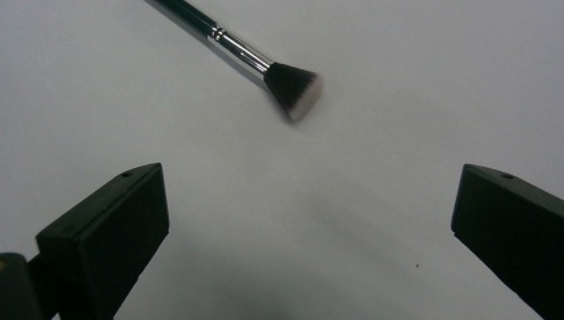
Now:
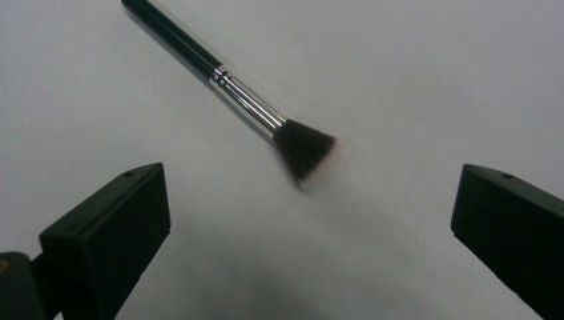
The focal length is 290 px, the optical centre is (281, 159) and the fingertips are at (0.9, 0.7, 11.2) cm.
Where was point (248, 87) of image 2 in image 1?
[241, 39]
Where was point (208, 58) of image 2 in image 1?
[205, 18]
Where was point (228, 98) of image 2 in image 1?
[225, 51]
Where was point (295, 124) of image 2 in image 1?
[281, 65]
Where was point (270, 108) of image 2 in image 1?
[261, 55]
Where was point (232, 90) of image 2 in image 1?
[227, 43]
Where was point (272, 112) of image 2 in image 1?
[262, 59]
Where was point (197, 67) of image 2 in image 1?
[195, 27]
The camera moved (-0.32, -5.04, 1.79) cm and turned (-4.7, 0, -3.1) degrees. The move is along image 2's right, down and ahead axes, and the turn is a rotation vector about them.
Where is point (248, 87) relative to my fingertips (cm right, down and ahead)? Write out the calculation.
Match in image 1: (241, 39)
Lens distortion: small
With the camera's turn undone = (241, 39) rotated by (4.7, 0, 3.1) degrees = (247, 8)
Shift in y = 8 - 87 = -79 px
Pixels from centre = 8 - 159 = -151 px
Depth = (focal length × move down - pixels from centre × move ahead) / shift = (290 × (-5.04) - (-151) × 1.79) / (-79) = (-1461.6 - (-270.29)) / (-79) = -1191.31 / (-79) = 15.1 cm
Right of the camera = (x - centre x) × depth / focal length = (248 - 281) × 15.1 / 290 = -1.7 cm
Down from the camera = (y - centre y) × depth / focal length = (87 - 159) × 15.1 / 290 = -3.7 cm
Offset = (right, down, depth) - fingertips = (-1.7, -3.7, 15.1) - (0.9, 0.7, 11.2) = (-2.6, -4.4, 3.9) cm
Between the fingers? no
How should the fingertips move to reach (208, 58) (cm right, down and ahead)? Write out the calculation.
Match in image 1: (205, 18)
Lens distortion: small
With the camera's turn undone = (205, 18) rotated by (4.7, 0, 3.1) degrees = (210, -17)
Shift in y = -17 - 58 = -75 px
Pixels from centre = -17 - 159 = -176 px
Depth = (focal length × move down - pixels from centre × move ahead) / shift = (290 × (-5.04) - (-176) × 1.79) / (-75) = (-1461.6 - (-315.04)) / (-75) = -1146.56 / (-75) = 15.3 cm
Right of the camera = (x - centre x) × depth / focal length = (208 - 281) × 15.3 / 290 = -3.9 cm
Down from the camera = (y - centre y) × depth / focal length = (58 - 159) × 15.3 / 290 = -5.3 cm
Offset = (right, down, depth) - fingertips = (-3.9, -5.3, 15.3) - (0.9, 0.7, 11.2) = (-4.8, -6.0, 4.1) cm
Between the fingers? no
